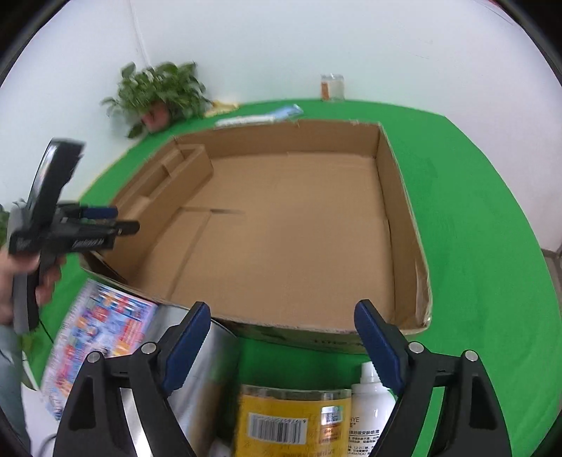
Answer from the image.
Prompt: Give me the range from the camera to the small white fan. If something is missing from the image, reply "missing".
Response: missing

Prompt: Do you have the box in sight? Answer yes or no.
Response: Yes.

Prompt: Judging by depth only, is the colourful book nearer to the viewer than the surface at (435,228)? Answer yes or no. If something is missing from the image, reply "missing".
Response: Yes.

